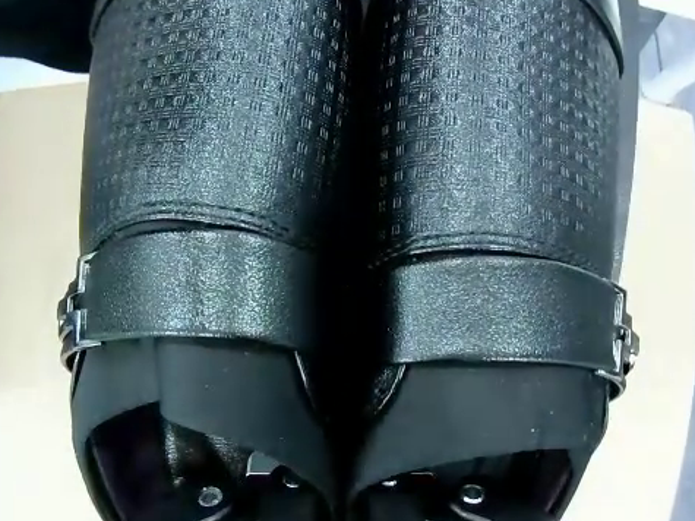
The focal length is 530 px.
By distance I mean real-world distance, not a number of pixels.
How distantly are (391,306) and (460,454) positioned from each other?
1.26 inches

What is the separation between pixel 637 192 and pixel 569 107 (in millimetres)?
239

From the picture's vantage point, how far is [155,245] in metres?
0.099

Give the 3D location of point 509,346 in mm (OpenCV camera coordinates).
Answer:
(31, 16, 96)

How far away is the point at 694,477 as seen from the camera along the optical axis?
111.3cm

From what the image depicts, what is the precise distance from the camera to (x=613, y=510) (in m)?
0.280

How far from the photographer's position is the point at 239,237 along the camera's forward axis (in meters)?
0.101

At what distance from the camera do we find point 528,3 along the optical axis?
0.104 m

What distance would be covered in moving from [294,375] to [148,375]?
0.094 ft

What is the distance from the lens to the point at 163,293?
0.097 meters

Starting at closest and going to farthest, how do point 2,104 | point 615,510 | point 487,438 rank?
point 487,438 → point 615,510 → point 2,104

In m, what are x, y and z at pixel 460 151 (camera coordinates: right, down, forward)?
(0.023, -0.022, 0.105)

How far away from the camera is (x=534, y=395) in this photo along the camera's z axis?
9.6cm

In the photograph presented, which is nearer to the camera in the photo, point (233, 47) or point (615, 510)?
point (233, 47)

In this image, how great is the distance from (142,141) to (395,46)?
0.196ft

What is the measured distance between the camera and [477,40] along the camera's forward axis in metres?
0.105

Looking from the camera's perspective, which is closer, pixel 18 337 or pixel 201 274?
pixel 201 274

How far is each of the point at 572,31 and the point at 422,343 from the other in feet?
0.256

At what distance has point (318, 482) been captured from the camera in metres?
0.100

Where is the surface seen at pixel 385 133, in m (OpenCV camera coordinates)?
(0.008, -0.028, 0.114)

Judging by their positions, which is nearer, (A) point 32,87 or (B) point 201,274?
(B) point 201,274

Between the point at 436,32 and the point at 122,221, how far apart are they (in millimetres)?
79

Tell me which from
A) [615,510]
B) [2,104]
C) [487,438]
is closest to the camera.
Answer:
[487,438]
